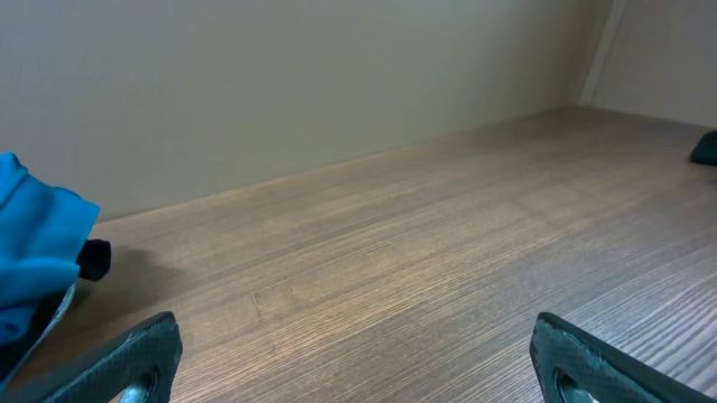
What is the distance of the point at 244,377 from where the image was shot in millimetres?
289

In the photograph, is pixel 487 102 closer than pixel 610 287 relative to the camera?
No

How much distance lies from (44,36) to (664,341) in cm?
69.5

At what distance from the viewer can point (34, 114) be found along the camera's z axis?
44.0cm

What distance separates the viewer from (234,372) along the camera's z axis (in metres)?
0.29

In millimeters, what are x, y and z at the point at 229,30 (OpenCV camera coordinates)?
(-179, -237, 498)

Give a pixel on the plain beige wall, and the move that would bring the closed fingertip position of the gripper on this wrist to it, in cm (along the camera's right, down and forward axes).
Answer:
(280, 78), offset (-12.0, -22.5, 46.6)

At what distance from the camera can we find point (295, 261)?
421mm

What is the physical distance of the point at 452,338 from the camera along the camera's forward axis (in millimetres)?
311

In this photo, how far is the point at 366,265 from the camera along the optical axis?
0.41 m

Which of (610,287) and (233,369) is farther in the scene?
(610,287)

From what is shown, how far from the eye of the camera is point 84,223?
0.33 meters

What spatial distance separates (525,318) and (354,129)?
446 mm

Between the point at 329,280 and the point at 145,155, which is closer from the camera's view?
the point at 329,280

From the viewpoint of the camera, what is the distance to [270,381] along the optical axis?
0.28 meters

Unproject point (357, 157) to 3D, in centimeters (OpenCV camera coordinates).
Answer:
(-0.2, -8.7, 70.1)

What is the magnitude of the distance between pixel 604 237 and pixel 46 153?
2.301ft

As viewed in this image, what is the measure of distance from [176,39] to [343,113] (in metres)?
0.28
